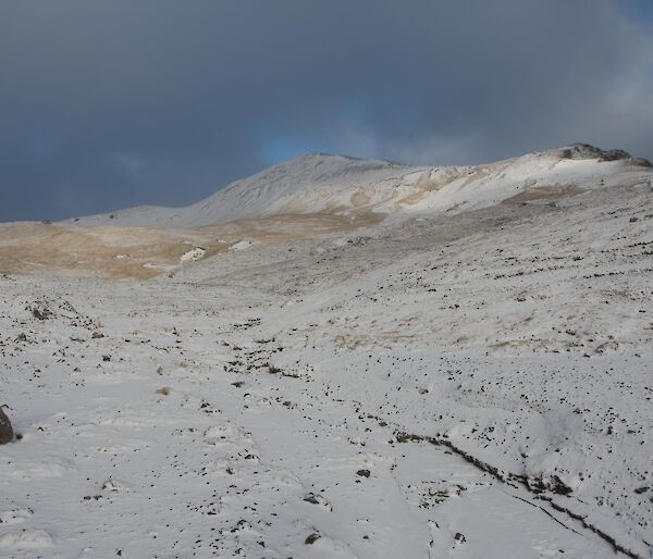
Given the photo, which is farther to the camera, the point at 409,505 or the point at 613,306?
the point at 613,306

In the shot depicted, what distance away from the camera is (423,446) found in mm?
20500

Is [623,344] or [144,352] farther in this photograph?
[144,352]

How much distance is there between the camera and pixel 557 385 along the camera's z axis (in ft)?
71.9

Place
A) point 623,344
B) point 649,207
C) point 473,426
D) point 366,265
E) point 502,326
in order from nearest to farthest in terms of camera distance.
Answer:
point 473,426 → point 623,344 → point 502,326 → point 649,207 → point 366,265

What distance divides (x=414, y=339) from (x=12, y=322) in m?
24.3

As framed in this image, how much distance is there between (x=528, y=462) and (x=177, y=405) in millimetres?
13138

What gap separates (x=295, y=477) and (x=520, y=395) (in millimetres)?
10218

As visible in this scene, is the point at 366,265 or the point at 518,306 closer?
the point at 518,306

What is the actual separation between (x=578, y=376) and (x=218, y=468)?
14.5 meters

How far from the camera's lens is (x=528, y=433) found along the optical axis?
63.5 ft

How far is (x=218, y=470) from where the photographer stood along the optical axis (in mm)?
16016

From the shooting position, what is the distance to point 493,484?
17.1 metres

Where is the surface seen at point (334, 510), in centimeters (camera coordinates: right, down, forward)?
(21, 599, 1462)

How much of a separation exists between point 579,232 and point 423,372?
2945cm

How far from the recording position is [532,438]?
62.1 feet

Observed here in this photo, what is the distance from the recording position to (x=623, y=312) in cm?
2792

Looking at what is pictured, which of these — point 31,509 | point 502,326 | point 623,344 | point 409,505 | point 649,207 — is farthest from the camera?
point 649,207

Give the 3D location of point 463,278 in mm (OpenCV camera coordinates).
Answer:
(10454, -42, 43219)

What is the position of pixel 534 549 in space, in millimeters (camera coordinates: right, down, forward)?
(4977, 6458, 13484)

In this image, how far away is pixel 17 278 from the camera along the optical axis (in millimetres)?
62062

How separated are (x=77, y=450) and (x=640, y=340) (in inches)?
897

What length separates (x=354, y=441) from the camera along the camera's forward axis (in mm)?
20078
